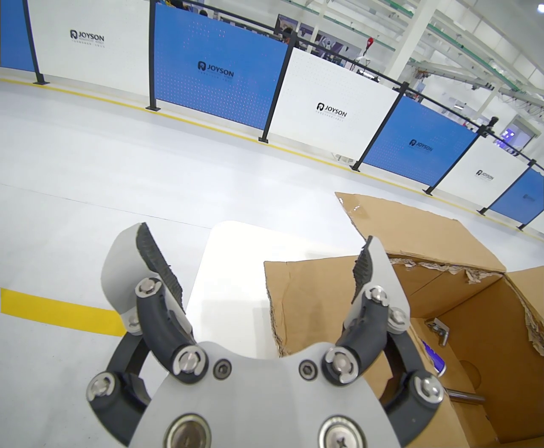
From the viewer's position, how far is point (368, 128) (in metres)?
2.703

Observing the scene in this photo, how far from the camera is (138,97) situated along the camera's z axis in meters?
2.461

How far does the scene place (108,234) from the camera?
107.1 cm

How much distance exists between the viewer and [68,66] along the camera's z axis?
2159 millimetres

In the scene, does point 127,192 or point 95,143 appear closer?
point 127,192

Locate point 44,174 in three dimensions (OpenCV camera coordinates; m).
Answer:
(-1.431, -0.357, 1.225)

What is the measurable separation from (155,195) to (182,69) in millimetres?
1820

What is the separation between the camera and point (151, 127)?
2151mm

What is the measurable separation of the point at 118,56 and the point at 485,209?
6.260 m

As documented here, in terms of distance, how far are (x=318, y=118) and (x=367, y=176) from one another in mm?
1240

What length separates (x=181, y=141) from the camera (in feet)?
6.952

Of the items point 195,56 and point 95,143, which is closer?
point 95,143

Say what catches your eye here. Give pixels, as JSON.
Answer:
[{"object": "box", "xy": [450, 298]}]

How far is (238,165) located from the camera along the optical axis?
2106 mm

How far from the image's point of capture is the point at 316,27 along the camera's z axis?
4929 mm

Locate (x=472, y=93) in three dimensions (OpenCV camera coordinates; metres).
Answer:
(6.077, -3.955, 5.277)

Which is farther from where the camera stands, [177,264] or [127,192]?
[127,192]

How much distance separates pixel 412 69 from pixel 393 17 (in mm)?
1667
